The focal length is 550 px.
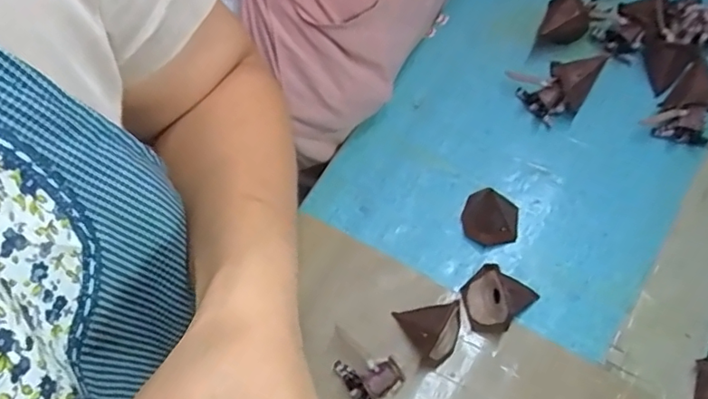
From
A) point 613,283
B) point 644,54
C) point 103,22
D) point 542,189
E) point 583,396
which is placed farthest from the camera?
point 644,54

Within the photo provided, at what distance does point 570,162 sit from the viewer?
66.6 cm

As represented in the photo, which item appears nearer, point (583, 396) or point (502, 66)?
point (583, 396)

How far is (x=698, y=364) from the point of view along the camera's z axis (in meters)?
0.534

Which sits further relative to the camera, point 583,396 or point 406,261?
point 406,261

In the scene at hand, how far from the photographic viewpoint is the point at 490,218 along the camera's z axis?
0.602 metres

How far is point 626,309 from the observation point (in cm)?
56.8

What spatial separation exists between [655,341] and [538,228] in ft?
0.531

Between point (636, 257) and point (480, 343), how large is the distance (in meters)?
0.203

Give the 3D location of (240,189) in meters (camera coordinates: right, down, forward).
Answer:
(-0.051, -0.005, 0.249)

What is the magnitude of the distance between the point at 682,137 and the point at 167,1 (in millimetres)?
639

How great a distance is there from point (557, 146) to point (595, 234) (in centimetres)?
12.0

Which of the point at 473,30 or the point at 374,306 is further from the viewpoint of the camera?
the point at 473,30

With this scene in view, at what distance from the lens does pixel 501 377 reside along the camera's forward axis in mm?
543

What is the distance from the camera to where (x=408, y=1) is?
0.582 metres

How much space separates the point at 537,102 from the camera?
690mm

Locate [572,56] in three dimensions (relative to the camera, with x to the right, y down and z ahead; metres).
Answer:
(0.268, -0.175, 0.676)

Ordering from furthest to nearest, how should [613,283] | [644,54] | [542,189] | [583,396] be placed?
1. [644,54]
2. [542,189]
3. [613,283]
4. [583,396]

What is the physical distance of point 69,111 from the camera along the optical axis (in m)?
0.195

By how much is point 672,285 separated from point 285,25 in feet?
1.603

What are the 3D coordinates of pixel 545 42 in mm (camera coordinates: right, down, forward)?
(256, -210, 737)

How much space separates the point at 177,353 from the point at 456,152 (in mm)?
545

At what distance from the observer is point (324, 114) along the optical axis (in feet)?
1.933
